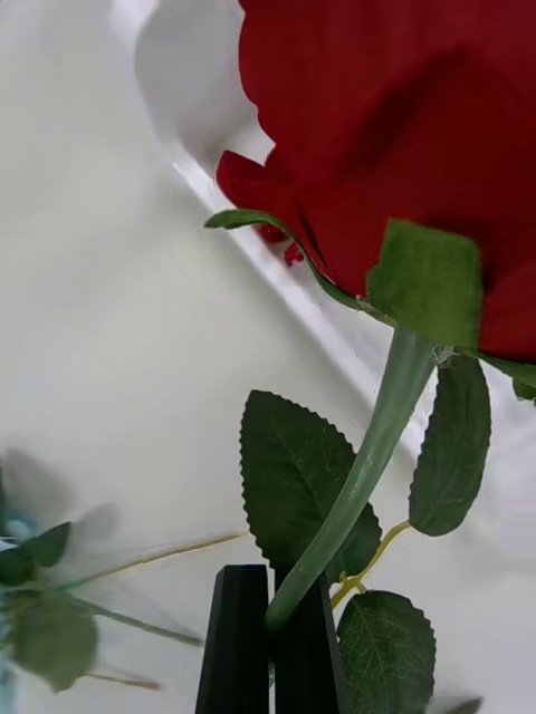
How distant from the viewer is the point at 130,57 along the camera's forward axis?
269mm

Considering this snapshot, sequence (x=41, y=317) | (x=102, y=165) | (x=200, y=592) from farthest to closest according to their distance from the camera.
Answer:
(x=200, y=592) > (x=41, y=317) > (x=102, y=165)

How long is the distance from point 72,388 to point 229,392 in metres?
0.13

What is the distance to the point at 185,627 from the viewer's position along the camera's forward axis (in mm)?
420

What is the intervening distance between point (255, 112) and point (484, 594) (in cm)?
40.7

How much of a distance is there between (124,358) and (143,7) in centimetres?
22.7

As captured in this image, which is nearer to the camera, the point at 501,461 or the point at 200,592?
the point at 501,461

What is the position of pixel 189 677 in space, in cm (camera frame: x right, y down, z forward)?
(-7.5, 32.6, 44.3)

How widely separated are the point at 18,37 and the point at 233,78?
141 millimetres

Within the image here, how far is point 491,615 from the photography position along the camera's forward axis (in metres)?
0.37

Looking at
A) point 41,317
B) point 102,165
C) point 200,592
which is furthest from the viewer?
point 200,592

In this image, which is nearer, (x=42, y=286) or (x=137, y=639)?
(x=42, y=286)

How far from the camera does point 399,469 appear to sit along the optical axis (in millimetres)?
334

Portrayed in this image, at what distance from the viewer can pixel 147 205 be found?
0.30 m

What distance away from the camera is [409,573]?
1.198ft

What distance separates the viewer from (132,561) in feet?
1.32

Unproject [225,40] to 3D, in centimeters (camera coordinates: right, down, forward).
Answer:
(-2.2, -19.0, 25.9)

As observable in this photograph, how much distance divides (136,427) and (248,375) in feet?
0.34

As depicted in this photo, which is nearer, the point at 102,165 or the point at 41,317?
the point at 102,165

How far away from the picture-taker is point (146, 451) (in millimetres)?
361

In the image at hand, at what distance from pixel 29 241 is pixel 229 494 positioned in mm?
249

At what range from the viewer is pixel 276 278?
261mm

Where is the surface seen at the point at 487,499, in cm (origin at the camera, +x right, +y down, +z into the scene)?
(17.2, 10.8, 33.3)
